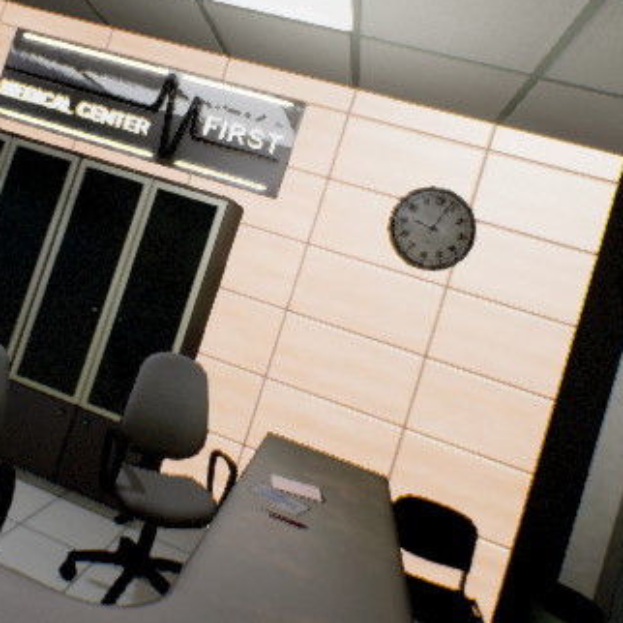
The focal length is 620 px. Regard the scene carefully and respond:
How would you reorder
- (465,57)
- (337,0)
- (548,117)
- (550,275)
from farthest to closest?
(550,275) → (548,117) → (465,57) → (337,0)

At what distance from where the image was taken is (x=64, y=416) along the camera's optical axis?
407 centimetres

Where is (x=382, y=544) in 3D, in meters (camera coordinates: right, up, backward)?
(0.31, -1.08, -3.20)

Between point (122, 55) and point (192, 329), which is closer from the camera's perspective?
point (192, 329)

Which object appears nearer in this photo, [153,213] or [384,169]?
[153,213]

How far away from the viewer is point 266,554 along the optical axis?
2.62 m

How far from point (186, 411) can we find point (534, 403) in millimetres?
2316

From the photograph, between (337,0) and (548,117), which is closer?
(337,0)

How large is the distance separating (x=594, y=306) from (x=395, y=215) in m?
1.40

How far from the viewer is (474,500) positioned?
4475 mm

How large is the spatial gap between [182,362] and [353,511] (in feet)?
4.04

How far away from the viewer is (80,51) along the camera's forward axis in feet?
14.7

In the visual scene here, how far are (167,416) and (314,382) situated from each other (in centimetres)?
126

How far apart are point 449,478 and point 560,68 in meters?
2.68

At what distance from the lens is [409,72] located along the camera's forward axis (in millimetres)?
3792

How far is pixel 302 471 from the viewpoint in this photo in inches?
152

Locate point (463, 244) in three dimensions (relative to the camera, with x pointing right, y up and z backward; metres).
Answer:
(1.01, 0.48, -4.36)

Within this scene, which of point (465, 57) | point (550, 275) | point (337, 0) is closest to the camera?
point (337, 0)

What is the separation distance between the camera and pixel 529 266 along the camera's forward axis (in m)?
4.40

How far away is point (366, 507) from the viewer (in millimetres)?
3646

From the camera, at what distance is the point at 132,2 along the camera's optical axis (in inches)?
151

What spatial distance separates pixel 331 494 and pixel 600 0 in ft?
9.00

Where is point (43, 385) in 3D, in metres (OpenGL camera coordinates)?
(-1.81, -0.49, -4.08)
